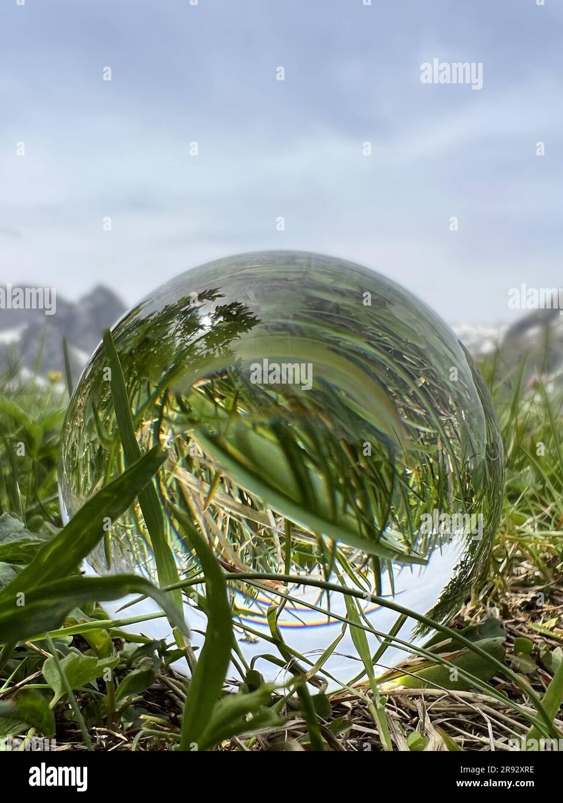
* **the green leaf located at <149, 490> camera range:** 7.1 in.
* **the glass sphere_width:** 3.2 in.
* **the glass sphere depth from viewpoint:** 7.6 in.
